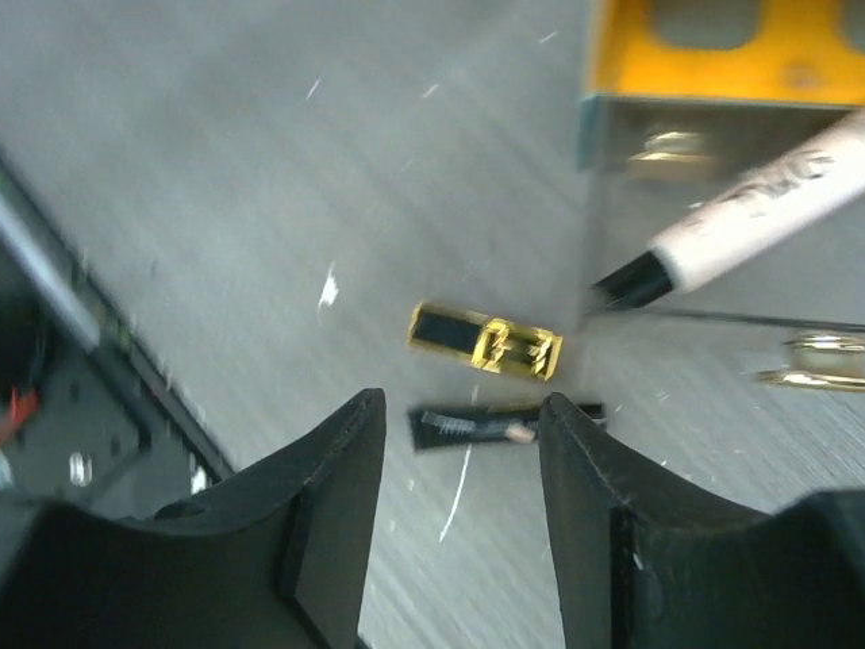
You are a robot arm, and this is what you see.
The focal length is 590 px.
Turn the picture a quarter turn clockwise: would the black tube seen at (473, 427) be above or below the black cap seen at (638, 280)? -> above
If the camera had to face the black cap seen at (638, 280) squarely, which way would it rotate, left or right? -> right
